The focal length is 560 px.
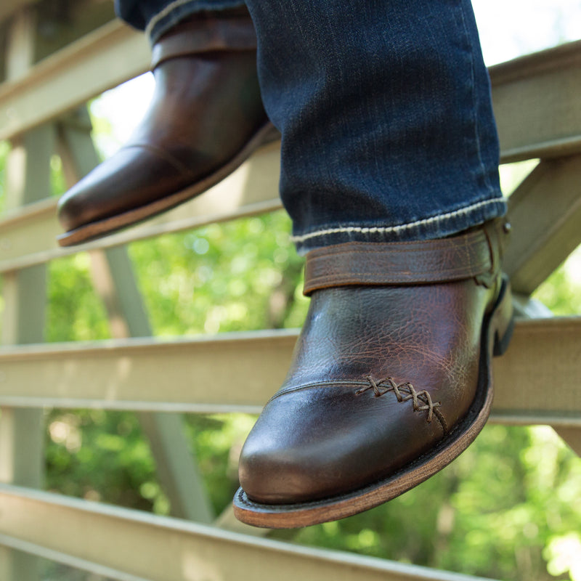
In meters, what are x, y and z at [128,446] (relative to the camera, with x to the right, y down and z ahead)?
(-2.03, 1.96, 7.07)

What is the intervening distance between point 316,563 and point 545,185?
1.86 feet

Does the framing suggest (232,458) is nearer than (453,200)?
No

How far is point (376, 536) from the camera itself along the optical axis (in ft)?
22.4

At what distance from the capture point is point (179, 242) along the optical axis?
7.06 metres

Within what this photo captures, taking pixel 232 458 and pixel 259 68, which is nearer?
pixel 259 68

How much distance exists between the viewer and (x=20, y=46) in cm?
167

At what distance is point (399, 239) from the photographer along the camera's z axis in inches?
16.7

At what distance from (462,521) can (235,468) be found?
8.83ft

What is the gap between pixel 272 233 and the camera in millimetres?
6355

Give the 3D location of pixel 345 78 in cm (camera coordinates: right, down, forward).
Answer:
(4, -16, 41)

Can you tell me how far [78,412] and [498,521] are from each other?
522 centimetres

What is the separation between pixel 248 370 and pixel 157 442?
3.11 ft

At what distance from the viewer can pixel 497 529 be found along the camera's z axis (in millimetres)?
5477

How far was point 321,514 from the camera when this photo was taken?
13.6 inches

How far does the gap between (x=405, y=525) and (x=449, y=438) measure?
7468 millimetres

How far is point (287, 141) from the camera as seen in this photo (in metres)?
0.45

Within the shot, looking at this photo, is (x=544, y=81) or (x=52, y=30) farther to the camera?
(x=52, y=30)

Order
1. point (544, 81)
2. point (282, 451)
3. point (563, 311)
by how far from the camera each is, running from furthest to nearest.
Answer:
point (563, 311) > point (544, 81) > point (282, 451)

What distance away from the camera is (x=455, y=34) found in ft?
1.40

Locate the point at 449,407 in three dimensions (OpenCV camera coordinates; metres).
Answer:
(0.11, 0.08, 0.40)

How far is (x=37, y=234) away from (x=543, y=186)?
1112 millimetres

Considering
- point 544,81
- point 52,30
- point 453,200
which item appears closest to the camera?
point 453,200
